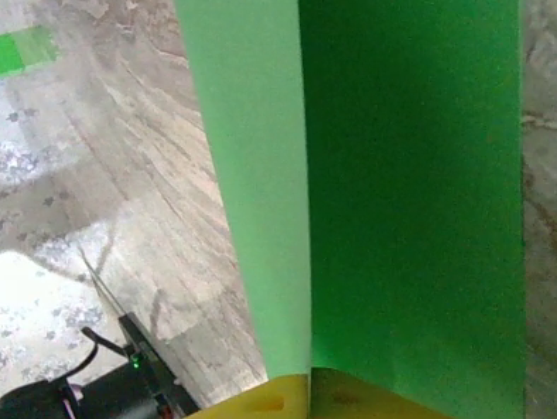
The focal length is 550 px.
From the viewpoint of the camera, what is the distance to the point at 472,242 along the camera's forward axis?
0.078 metres

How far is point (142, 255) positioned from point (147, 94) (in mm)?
169

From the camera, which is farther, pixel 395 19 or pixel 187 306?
pixel 187 306

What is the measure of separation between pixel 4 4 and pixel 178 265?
0.986 ft

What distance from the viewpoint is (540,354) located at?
8.0 cm

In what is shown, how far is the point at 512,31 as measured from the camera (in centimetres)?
6.1

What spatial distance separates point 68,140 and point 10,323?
422 millimetres

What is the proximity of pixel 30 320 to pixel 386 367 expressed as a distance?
749 mm

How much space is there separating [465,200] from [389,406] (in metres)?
0.031

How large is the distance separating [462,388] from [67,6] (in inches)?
9.54

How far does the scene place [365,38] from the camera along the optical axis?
0.078 m

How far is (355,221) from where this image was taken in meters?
0.097

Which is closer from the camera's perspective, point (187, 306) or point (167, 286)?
point (187, 306)

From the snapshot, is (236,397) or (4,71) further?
(4,71)

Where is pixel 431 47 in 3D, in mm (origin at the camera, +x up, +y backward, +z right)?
(21, -69, 20)

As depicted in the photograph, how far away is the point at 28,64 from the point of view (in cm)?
45.4

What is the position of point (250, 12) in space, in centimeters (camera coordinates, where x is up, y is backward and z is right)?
(3.7, -10.3, -0.5)

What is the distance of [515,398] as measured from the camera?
8.6 cm

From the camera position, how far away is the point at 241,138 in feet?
0.425

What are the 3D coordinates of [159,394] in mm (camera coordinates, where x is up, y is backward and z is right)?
(-154, -471, -100)

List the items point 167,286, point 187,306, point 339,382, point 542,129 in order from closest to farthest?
1. point 542,129
2. point 339,382
3. point 187,306
4. point 167,286

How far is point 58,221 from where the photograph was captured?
749 millimetres

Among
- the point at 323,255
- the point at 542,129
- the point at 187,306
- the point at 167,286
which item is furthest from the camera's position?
the point at 167,286
